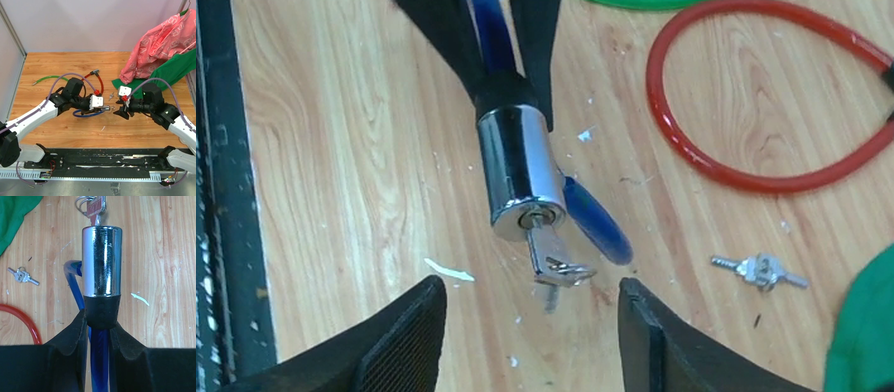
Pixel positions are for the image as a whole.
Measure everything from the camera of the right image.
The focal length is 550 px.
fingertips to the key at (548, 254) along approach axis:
1.6 cm.
